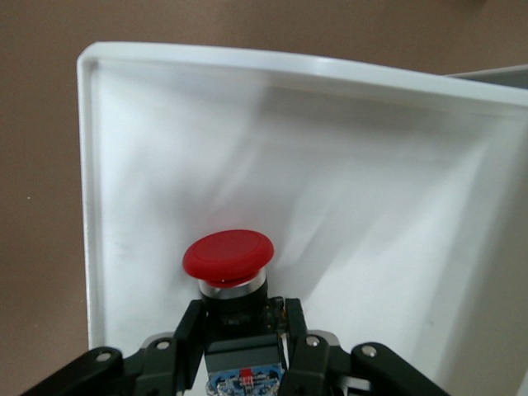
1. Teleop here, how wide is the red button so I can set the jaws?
3.7 cm
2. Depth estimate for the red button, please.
13.0 cm
